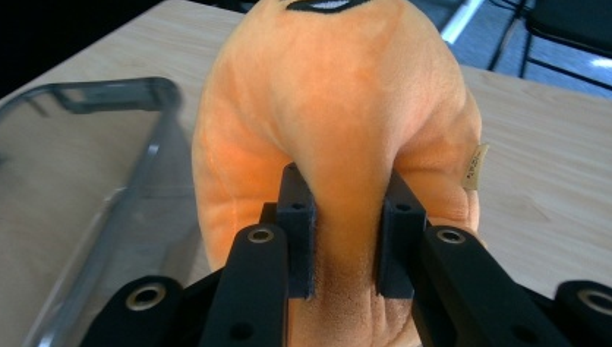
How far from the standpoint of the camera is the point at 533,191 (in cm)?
29.3

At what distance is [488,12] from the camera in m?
1.511

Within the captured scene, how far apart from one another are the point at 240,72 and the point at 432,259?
70 millimetres

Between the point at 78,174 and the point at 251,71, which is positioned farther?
the point at 78,174

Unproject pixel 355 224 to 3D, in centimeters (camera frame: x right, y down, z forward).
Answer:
(1.3, 1.3, 8.2)

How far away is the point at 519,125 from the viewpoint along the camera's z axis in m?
0.341

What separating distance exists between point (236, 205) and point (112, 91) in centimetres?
22.8

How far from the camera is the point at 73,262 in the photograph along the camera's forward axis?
310 mm

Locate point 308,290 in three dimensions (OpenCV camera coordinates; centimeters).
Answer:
(0.1, 3.0, 8.1)

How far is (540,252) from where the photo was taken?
259 millimetres

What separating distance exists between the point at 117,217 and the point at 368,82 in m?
0.191

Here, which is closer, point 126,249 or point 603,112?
point 126,249

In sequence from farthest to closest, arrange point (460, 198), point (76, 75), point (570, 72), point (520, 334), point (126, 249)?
1. point (570, 72)
2. point (76, 75)
3. point (126, 249)
4. point (460, 198)
5. point (520, 334)

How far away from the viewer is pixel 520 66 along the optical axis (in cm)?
114.5

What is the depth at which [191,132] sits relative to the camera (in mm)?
401

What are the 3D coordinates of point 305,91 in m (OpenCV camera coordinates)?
(0.000, -0.021, 0.080)

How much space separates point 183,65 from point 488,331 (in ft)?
1.768

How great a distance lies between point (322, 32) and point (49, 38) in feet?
2.610

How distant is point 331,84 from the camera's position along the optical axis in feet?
0.259

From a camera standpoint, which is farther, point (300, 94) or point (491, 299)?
point (300, 94)

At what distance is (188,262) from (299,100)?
0.849 feet

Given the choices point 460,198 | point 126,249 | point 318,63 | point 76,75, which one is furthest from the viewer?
point 76,75

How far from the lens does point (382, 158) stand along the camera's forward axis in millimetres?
83
